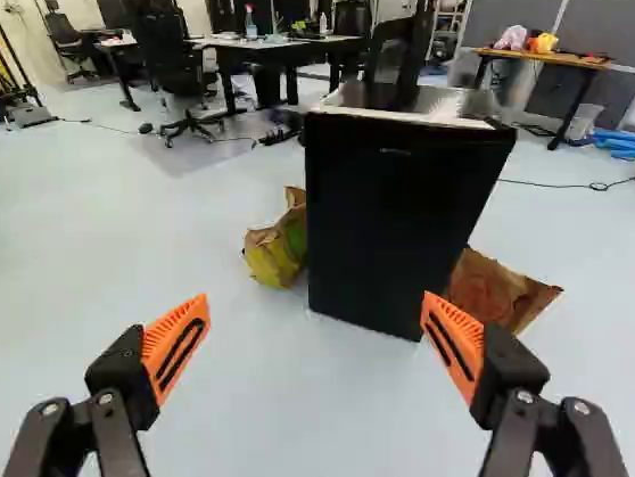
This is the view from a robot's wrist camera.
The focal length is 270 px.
Give the 3D distance separating the brown bag at 496,294 and point 356,35.
Answer:
About 269.5 cm.
Of point 207,406 and the black fridge at 400,218, which one is farther from the camera?
Answer:
Point 207,406, it's more distant.
Give me the range from the camera to the brown bag at 496,294.
Answer:
Somewhere near 99.2 cm.
Using depth, how far is the black fridge at 400,218 from the yellow bag at 277,257?
Answer:
About 63.8 cm apart.
which is nearer, the yellow bag at 277,257 or point 318,114
Answer:
Point 318,114 is nearer the lens.
